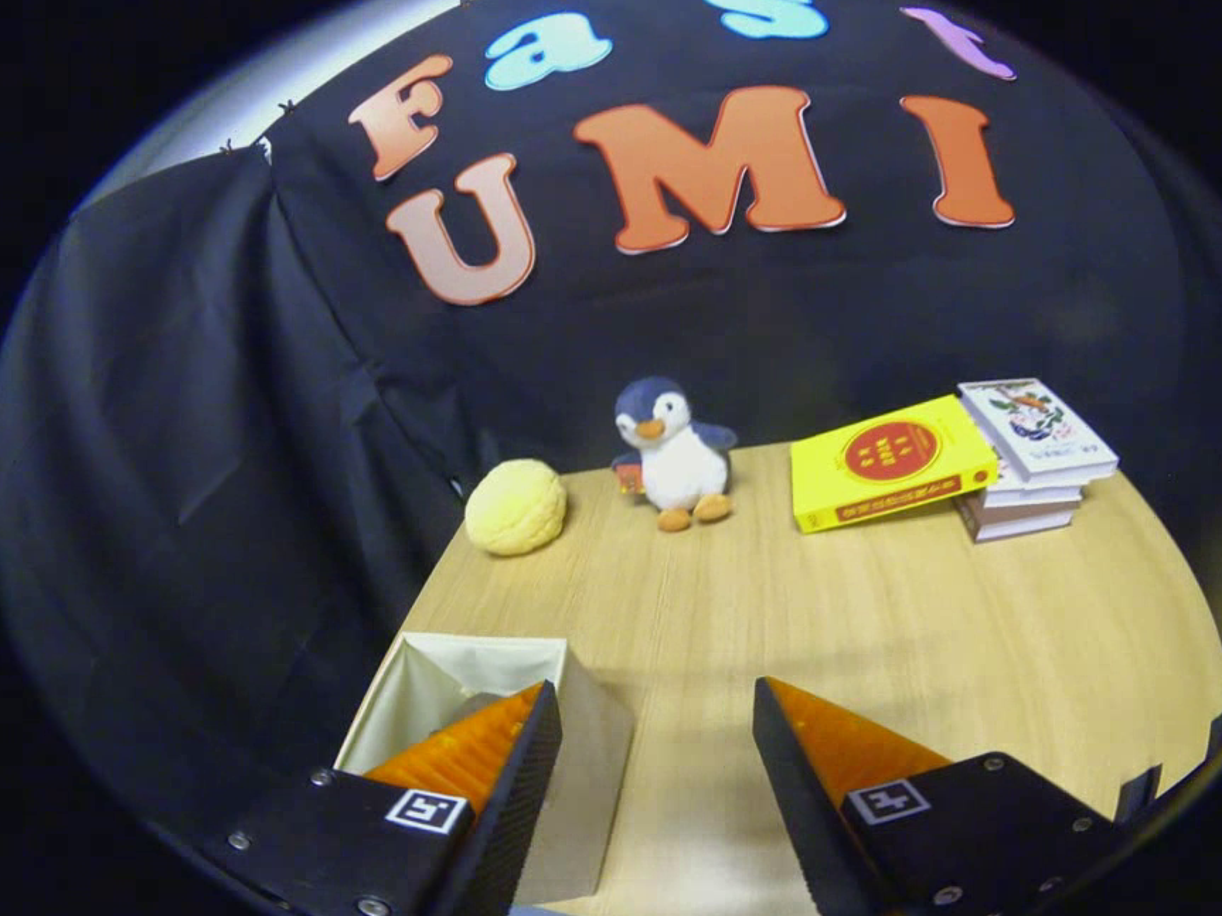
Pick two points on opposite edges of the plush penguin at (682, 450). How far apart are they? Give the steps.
Physical size ≈ 12.9 cm
Edge pixels: (640, 457), (732, 444)
Size in the image = √((732 − 640)² + (457 − 444)²) = 93 px
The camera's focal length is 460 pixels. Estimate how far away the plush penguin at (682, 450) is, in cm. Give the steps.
Distance from the camera = focal length × physical size ÷ size in the image = 460 × 12.9 ÷ 93 = 63.8 cm
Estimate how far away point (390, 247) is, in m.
0.71
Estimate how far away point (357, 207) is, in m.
0.64
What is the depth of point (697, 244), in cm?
61.6
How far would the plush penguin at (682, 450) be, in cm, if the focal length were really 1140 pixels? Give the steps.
Distance from the camera = focal length × physical size ÷ size in the image = 1140 × 12.9 ÷ 93 = 158.1 cm
